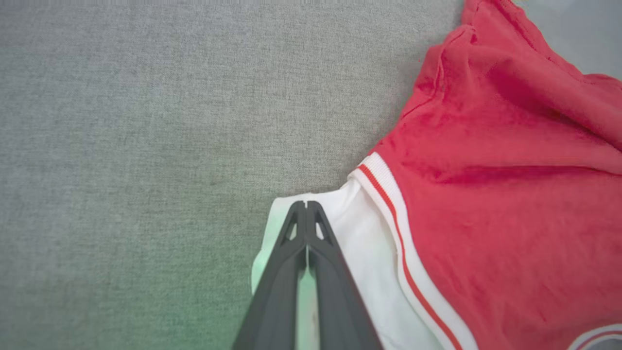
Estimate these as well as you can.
Operator: What is the Euclidean distance between the point at column 205, row 33 and the point at column 460, row 23?
(A) 12.9 cm
(B) 21.7 cm
Robot: B
Operator: Find the distance between the point at column 407, row 201 and the camera.
(A) 13.0 cm
(B) 6.3 cm
(C) 3.0 cm
Robot: A
Operator: The point at column 100, row 253 and the point at column 369, row 217: distance?
(A) 13.0 cm
(B) 7.8 cm
Robot: A
Operator: what depth is the point at column 430, row 292 at
(A) 12.0 cm
(B) 18.2 cm
Robot: A
Operator: The point at column 460, row 23 or the point at column 205, row 33: which one is nearer the camera?
(A) the point at column 205, row 33
(B) the point at column 460, row 23
Robot: A
Operator: how far away is the point at column 417, row 37 from the camera in this shot
(A) 12.7 cm
(B) 18.6 cm
(C) 8.7 cm
Robot: B
Operator: How far would I have to move to get from the point at column 417, row 37 to the point at column 407, row 201 in a straight line?
(A) 7.0 cm
(B) 14.2 cm
Robot: B
Operator: How far is the point at column 369, row 217 from where the picture was taken?
(A) 31.9 cm
(B) 12.7 cm
(C) 20.1 cm
(D) 50.7 cm
Robot: B
